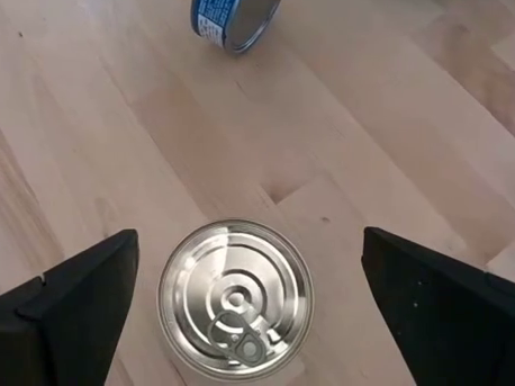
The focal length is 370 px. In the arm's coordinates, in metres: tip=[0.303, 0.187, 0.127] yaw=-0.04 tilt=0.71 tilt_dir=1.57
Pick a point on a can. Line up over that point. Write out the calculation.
Can: pixel (235, 296)
Going straight down, the gripper lands at: (243, 278)
Offset right in the picture ≈ -0.005 m
Offset up in the picture ≈ -0.010 m
Picture right, in the arm's axes = (cos(yaw), sin(yaw)) = (cos(-0.04), sin(-0.04)) = (0.999, -0.040)
Picture up, in the arm's axes = (-sin(yaw), cos(yaw)) = (0.040, 0.999)
Move = offset right × picture right + offset up × picture up = -0.005 × (0.999, -0.040) + (-0.010) × (0.040, 0.999) = (-0.005, -0.010) m
Goal = tip + move = (0.303, 0.187) + (-0.005, -0.010) = (0.298, 0.177) m
Distance to move = √((-0.005)² + (-0.010)²) = 0.011 m
Lined up to begin with (within 0.02 m)? 0.011 < 0.02, so yes
